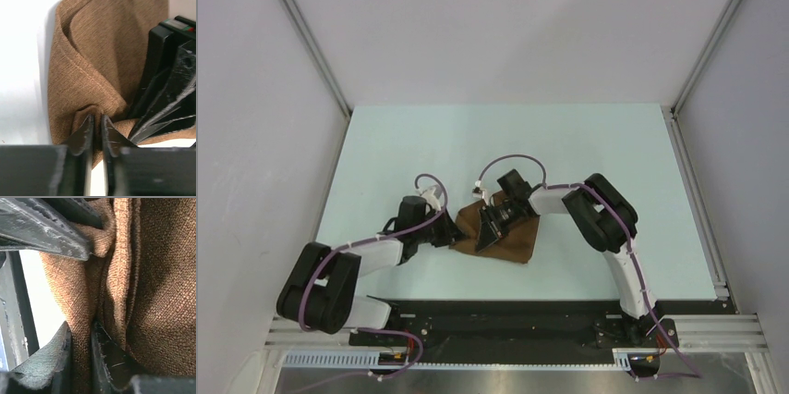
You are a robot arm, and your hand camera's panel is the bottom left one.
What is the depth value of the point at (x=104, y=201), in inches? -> about 5.0 inches
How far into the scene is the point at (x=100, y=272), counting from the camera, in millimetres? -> about 135 millimetres
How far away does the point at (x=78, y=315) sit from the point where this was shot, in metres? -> about 0.126 metres
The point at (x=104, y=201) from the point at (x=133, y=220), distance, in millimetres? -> about 28 millimetres
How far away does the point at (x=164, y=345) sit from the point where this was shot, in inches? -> about 4.6 inches
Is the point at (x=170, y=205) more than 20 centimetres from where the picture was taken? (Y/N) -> N
